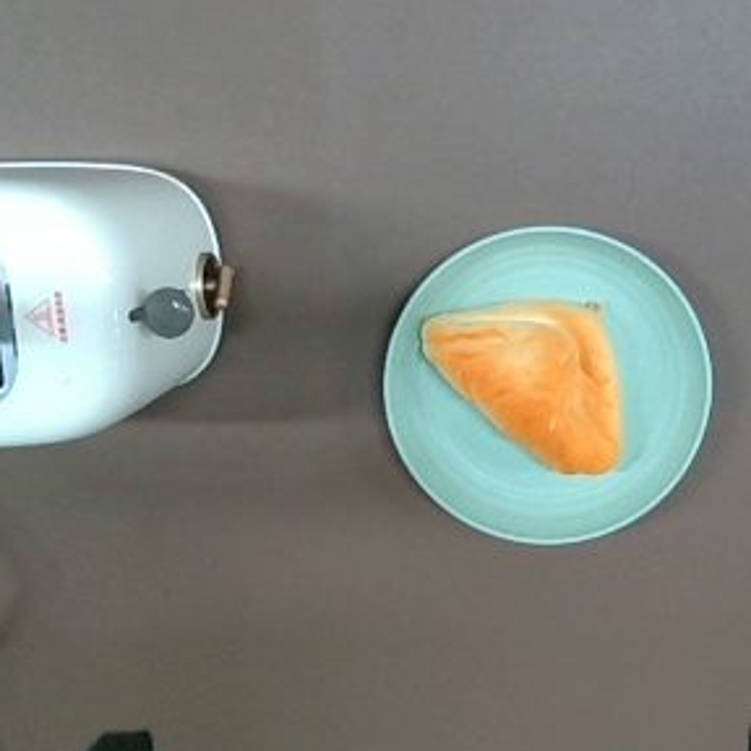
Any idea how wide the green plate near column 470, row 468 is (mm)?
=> 198 mm
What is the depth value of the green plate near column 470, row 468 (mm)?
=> 636 mm
